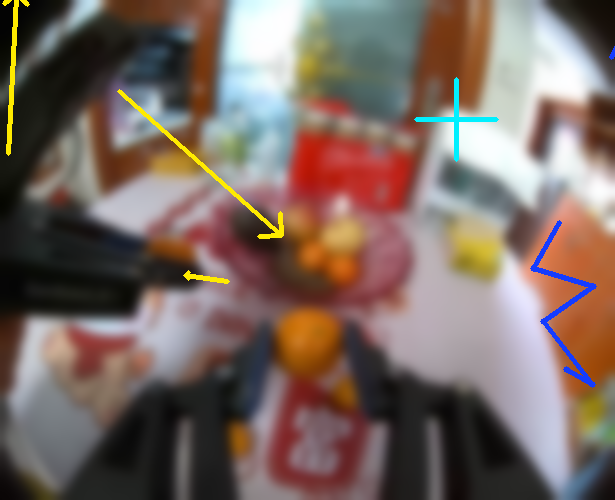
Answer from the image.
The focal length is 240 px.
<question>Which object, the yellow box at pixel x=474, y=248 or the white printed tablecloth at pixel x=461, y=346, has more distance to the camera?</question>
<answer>yellow box</answer>
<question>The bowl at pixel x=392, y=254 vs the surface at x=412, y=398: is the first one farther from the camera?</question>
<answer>Yep.</answer>
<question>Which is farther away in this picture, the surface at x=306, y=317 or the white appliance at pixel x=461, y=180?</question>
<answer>white appliance at pixel x=461, y=180</answer>
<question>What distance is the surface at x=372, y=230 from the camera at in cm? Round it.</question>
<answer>38</answer>
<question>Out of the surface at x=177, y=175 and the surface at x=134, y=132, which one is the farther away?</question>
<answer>surface at x=134, y=132</answer>
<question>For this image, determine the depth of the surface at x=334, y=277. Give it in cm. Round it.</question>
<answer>31</answer>
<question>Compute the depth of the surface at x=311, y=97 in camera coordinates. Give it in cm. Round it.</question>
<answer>54</answer>
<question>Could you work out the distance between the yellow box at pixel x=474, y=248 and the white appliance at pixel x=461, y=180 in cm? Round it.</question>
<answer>15</answer>
